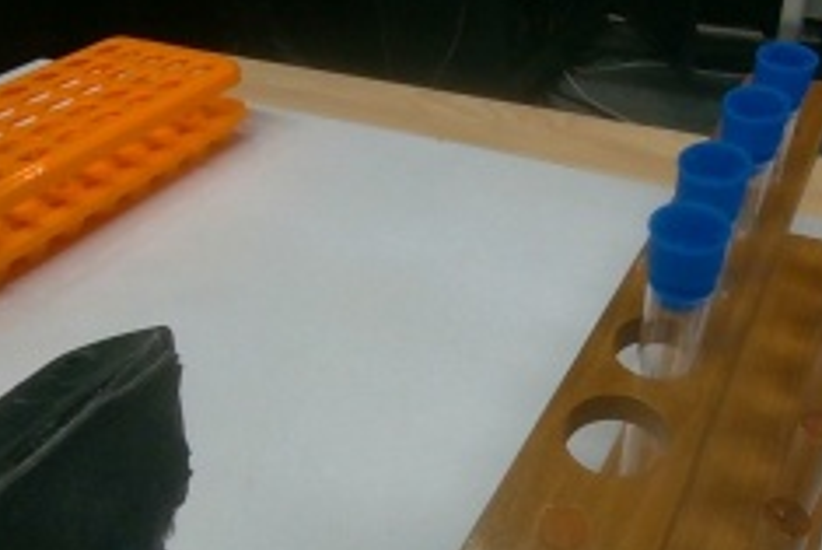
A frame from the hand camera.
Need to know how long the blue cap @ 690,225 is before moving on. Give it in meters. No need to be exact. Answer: 0.02m
